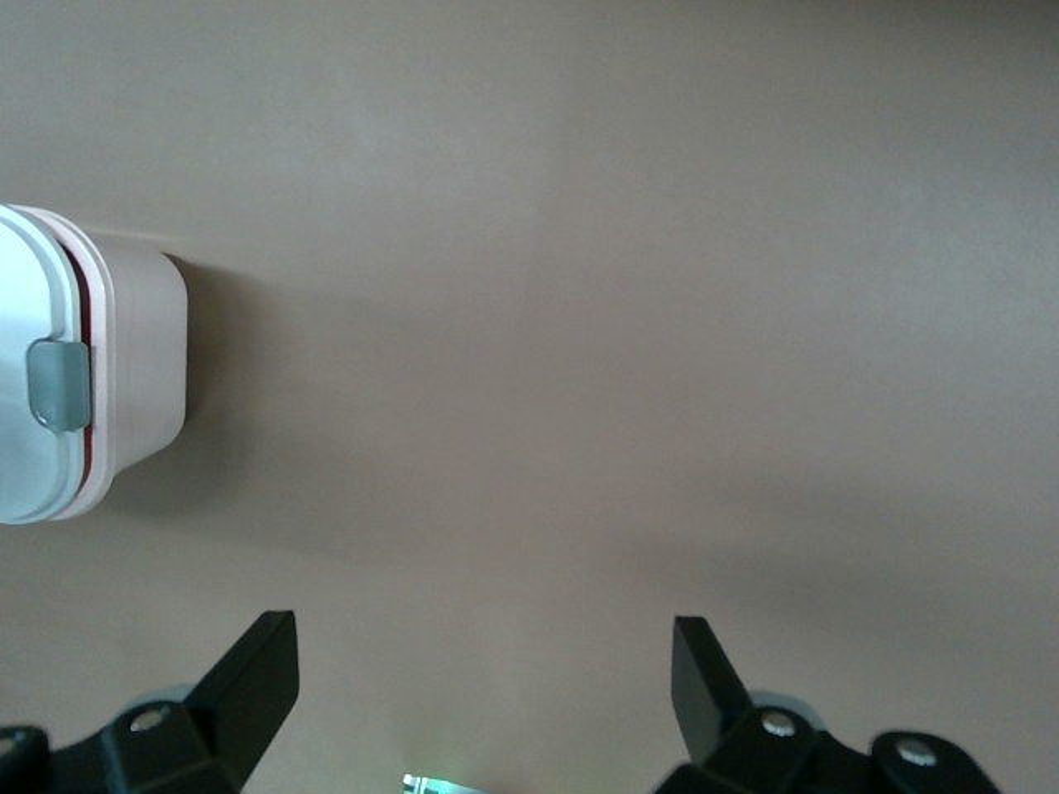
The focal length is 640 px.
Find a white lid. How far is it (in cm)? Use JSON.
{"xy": [45, 401], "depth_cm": 43.4}
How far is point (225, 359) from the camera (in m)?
0.604
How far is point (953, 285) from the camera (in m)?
0.532
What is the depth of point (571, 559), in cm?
60.8
